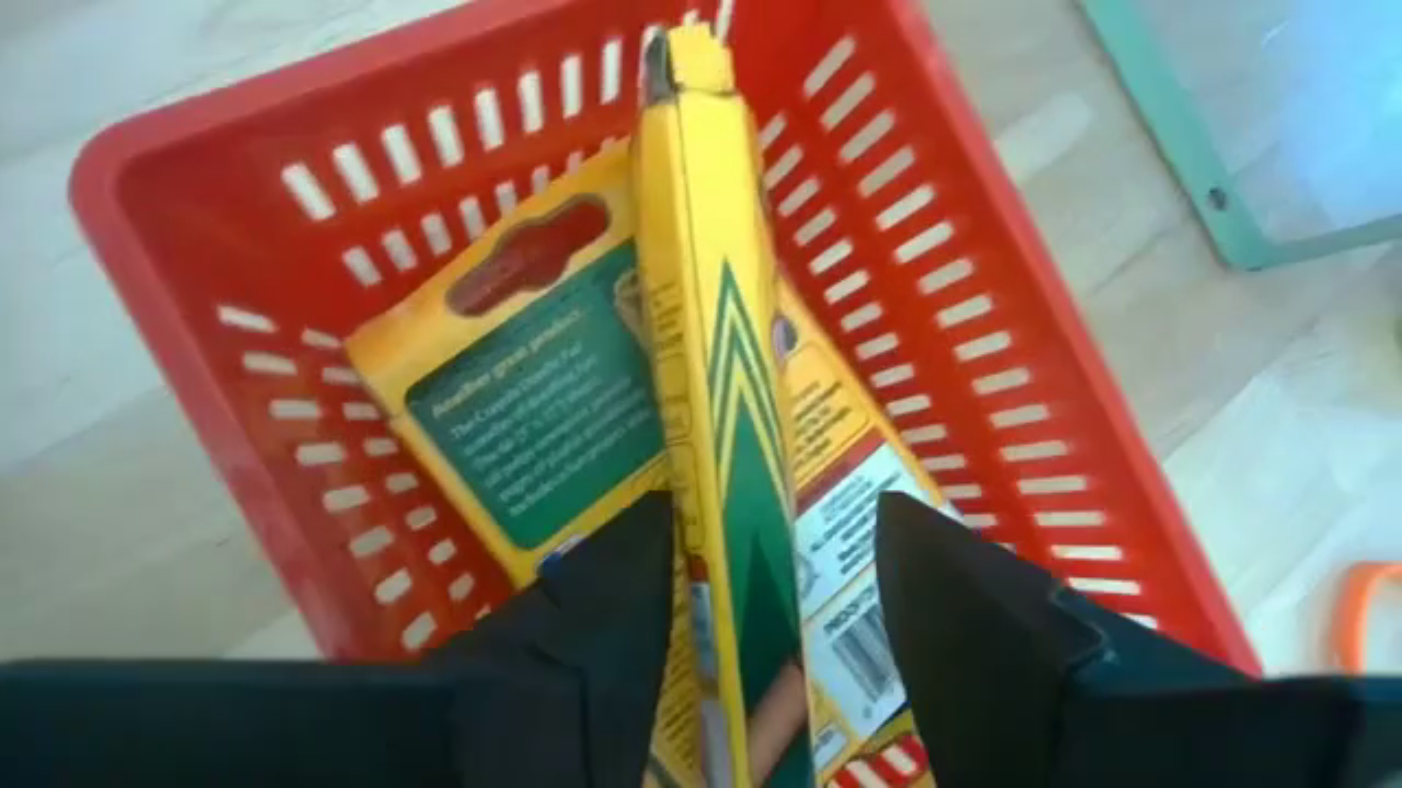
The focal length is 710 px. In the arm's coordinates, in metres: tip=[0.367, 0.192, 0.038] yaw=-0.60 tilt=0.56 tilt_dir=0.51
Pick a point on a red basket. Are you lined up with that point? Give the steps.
Red basket: at (220, 261)
Going straight down, the gripper lands at: (702, 520)
Offset right in the image ≈ -0.078 m
Offset up in the image ≈ 0.035 m
Image right, in the arm's axes = (cos(yaw), sin(yaw)) = (cos(-0.60), sin(-0.60)) = (0.825, -0.565)
Image up, in the arm's axes = (-sin(yaw), cos(yaw)) = (0.565, 0.825)
Move = offset right · image right + offset up · image up = -0.078 · (0.825, -0.565) + 0.035 · (0.565, 0.825) = (-0.045, 0.073) m
New position = tip + move = (0.367, 0.192) + (-0.045, 0.073) = (0.322, 0.265) m
Length of the move = √((-0.045)² + 0.073²) = 0.086 m
Lined up (within 0.02 m)? 0.086 ≥ 0.02, so no
